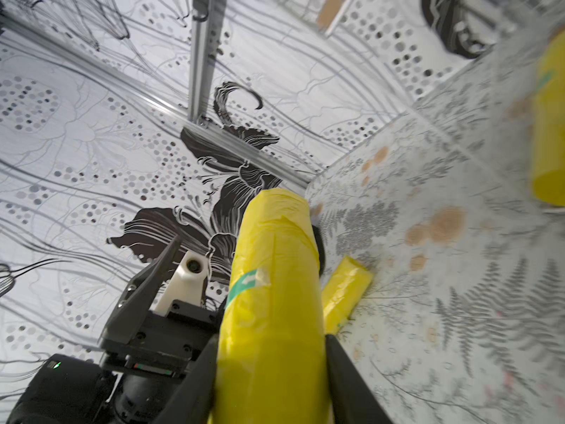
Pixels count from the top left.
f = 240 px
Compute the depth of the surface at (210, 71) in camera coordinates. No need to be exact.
58 cm

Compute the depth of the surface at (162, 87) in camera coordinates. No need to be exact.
67 cm

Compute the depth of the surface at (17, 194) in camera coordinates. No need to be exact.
54 cm

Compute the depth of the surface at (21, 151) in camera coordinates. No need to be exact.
56 cm

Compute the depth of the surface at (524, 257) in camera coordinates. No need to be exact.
22 cm

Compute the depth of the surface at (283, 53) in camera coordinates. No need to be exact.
49 cm

